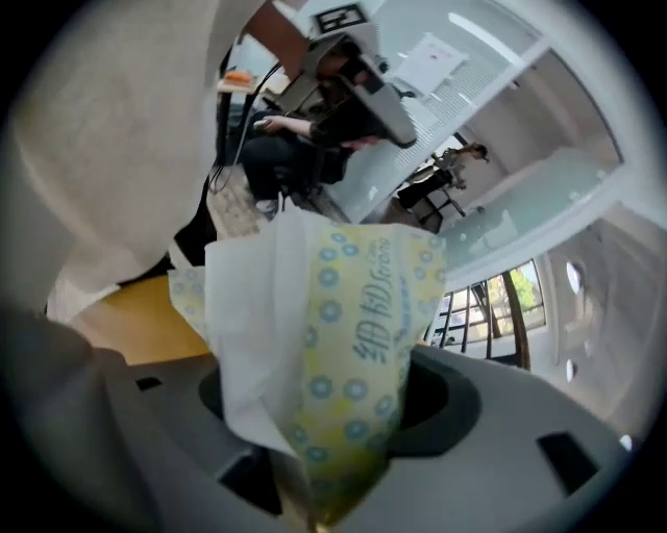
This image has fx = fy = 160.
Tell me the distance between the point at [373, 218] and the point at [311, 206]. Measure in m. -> Roughly 0.83 m.
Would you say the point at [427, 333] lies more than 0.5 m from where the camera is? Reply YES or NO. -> YES.
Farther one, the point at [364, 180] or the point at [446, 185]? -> The point at [446, 185].
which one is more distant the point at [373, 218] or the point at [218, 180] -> The point at [373, 218].
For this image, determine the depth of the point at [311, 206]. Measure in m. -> Roughly 1.45 m.
